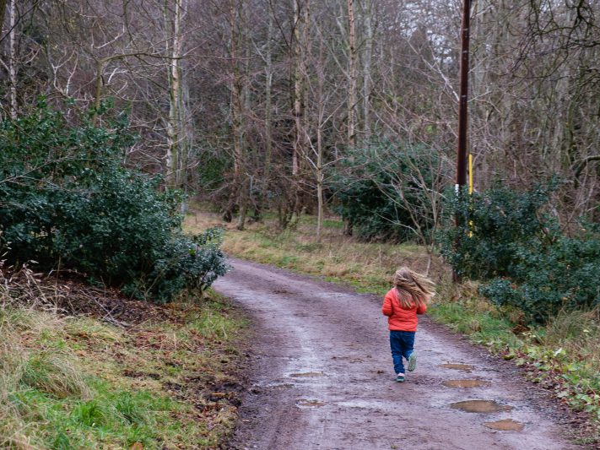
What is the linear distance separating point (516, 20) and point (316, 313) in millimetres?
13382

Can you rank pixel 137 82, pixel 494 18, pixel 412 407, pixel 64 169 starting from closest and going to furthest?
pixel 412 407 → pixel 64 169 → pixel 494 18 → pixel 137 82

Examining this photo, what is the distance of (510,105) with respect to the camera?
67.8 ft

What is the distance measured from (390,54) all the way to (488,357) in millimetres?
22994

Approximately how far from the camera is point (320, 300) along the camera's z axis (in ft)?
50.3

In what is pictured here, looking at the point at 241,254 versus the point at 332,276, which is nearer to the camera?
the point at 332,276

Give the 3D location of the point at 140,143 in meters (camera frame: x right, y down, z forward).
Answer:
(-6.20, -3.15, 26.22)

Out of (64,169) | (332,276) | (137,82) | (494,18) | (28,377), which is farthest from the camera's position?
(137,82)

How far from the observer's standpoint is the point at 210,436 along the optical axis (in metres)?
6.32

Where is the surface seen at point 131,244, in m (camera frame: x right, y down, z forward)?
(-3.06, 0.35, 12.23)

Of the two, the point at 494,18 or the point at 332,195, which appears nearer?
the point at 494,18

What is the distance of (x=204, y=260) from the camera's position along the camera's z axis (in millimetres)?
13192

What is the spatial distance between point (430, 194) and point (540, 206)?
683 centimetres

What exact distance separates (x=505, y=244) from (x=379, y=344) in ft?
15.5

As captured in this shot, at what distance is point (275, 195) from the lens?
29.2m

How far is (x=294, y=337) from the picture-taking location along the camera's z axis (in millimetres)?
11409

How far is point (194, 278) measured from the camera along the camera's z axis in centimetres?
1340

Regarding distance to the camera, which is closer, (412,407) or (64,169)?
(412,407)

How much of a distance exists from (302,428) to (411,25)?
31878 millimetres

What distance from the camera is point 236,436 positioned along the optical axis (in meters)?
6.50

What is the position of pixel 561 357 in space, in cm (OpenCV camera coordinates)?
(352, 178, 900)

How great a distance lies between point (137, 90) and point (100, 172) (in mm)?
14505

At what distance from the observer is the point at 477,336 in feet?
36.4
